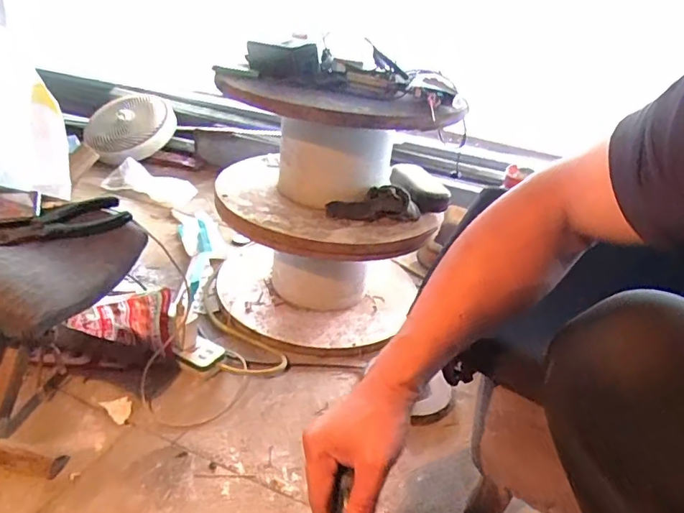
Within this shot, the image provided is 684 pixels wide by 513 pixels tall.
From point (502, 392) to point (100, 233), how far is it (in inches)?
20.25

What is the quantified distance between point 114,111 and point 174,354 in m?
0.964

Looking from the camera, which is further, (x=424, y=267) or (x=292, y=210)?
(x=424, y=267)

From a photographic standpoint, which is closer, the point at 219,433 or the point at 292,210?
the point at 219,433

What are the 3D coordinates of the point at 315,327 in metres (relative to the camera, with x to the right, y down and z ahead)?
(-0.048, 0.127, 0.899)

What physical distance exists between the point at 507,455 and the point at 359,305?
47.0cm

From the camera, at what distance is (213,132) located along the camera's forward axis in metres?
1.510

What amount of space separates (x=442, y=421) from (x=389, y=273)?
386 millimetres

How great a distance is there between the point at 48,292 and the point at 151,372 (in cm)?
31.0

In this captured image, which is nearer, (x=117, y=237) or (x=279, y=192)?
(x=117, y=237)

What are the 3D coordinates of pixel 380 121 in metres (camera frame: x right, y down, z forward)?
(0.051, -0.180, 0.666)

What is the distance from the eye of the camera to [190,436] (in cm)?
69.5

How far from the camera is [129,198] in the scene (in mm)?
1293

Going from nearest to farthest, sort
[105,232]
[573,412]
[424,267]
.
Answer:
[573,412], [105,232], [424,267]

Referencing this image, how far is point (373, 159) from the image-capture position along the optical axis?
0.848 meters

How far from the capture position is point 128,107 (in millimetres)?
1471

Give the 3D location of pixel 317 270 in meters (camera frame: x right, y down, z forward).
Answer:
(-0.045, 0.026, 0.943)

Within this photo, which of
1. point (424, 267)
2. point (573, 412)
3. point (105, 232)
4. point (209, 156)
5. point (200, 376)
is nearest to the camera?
point (573, 412)

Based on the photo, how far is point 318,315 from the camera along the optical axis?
926 millimetres

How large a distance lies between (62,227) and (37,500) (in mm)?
326

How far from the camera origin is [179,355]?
0.797 metres

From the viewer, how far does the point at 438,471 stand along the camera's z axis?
26.96 inches

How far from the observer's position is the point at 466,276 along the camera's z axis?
435mm
